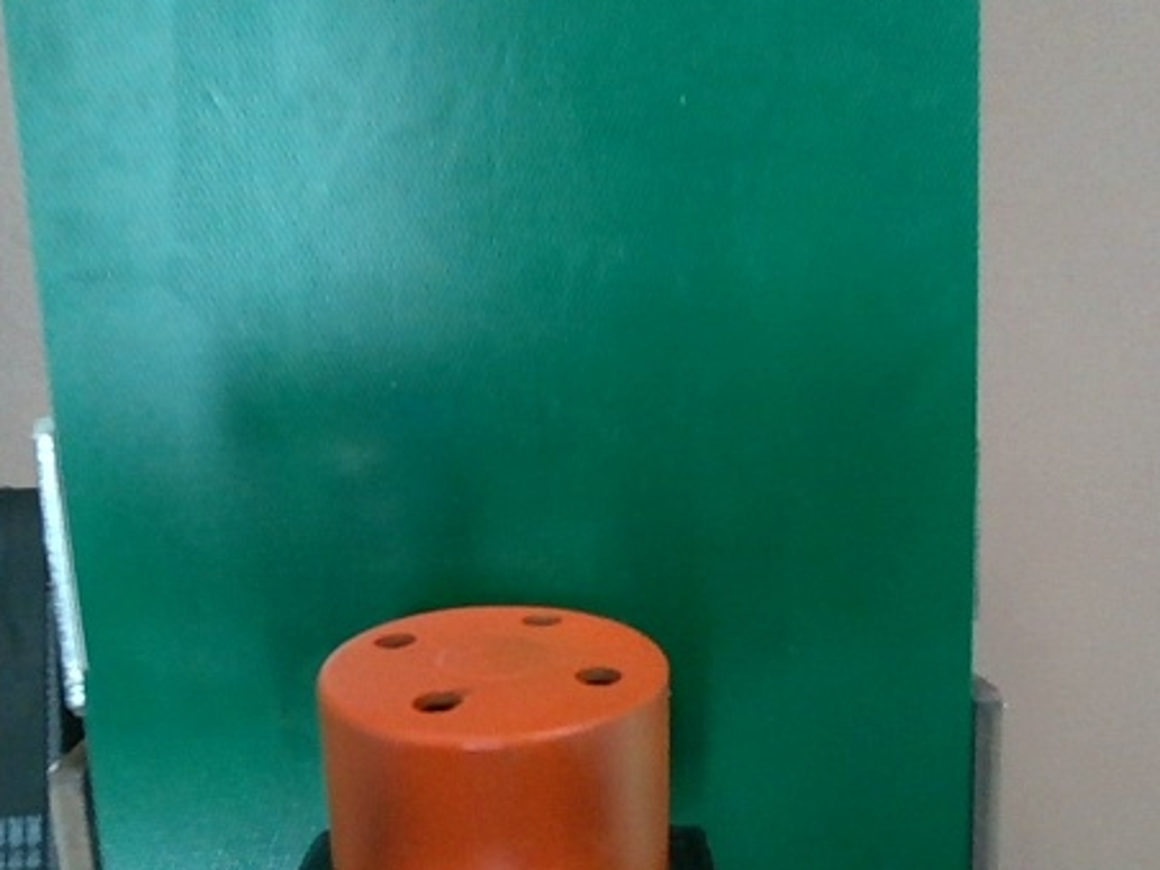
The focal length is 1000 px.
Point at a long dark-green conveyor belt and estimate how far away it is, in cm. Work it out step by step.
Location: (491, 265)
Edge pixels: (57, 436), (973, 436)
Size in pixels = 973 − 57 = 916 px
Physical size ≈ 14.4 cm
Depth = focal length × physical size / size in pixels = 1000 × 14.4 / 916 = 15.7 cm
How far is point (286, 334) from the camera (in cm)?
15.3
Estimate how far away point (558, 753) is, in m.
0.112
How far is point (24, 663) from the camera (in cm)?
18.1
